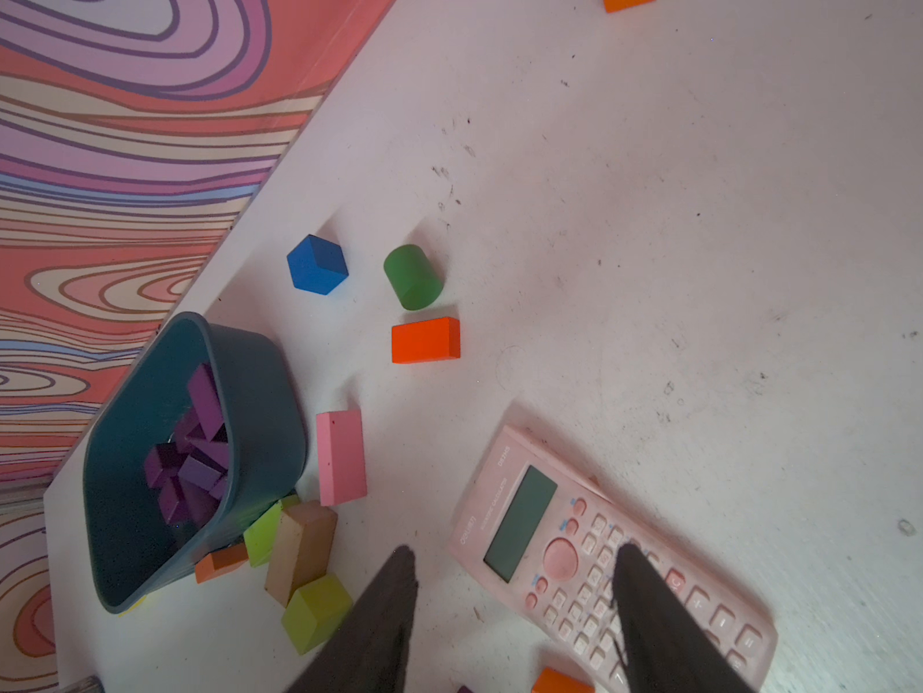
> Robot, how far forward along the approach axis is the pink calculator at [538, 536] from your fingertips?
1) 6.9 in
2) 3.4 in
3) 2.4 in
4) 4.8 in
2
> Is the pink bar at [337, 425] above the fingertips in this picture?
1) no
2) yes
2
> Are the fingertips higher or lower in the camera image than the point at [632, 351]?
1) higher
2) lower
2
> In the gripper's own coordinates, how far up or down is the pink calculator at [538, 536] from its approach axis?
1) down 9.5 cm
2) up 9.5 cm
1
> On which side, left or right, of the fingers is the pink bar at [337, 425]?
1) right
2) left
2
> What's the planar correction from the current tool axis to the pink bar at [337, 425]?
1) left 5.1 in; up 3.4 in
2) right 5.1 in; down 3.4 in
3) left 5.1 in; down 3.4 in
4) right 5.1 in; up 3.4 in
3
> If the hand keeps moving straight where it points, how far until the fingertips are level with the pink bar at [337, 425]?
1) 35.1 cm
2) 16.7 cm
2
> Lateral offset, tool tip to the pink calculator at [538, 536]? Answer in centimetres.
right 1.2 cm
